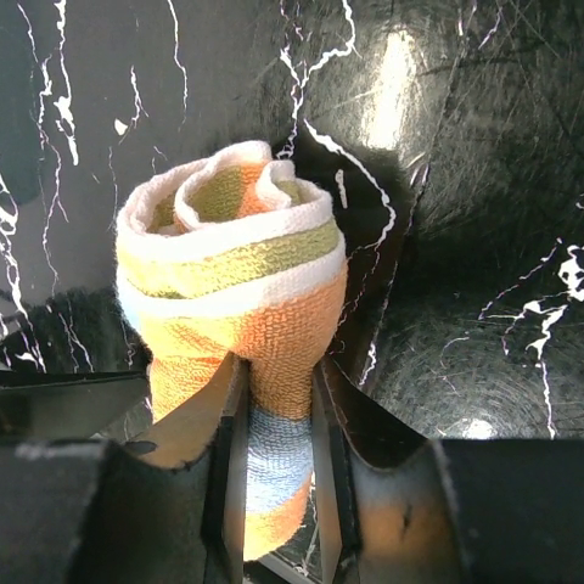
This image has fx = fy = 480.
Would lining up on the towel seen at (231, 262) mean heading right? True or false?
False.
